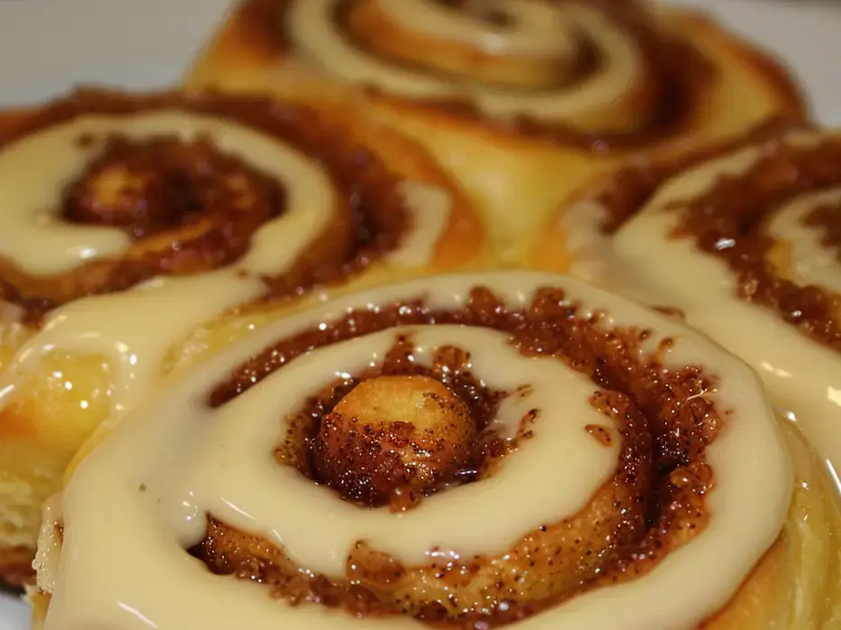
The camera is separated from the glazed cinnamon roll seen at [503, 72] by 0.283 meters.
